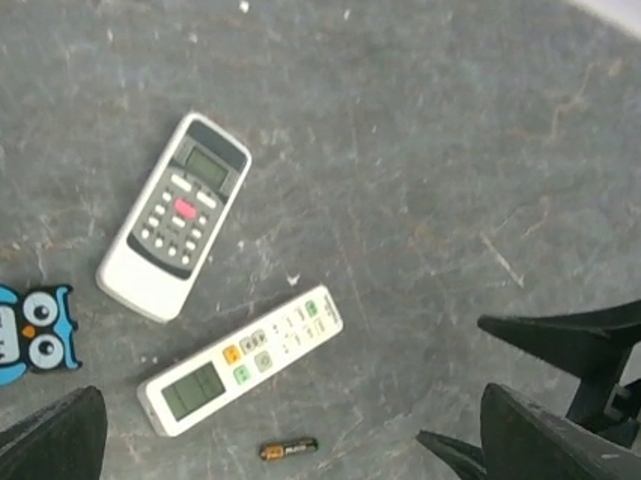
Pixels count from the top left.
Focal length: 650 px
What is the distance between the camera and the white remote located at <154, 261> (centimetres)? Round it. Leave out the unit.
39

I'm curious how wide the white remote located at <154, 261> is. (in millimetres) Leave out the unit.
51

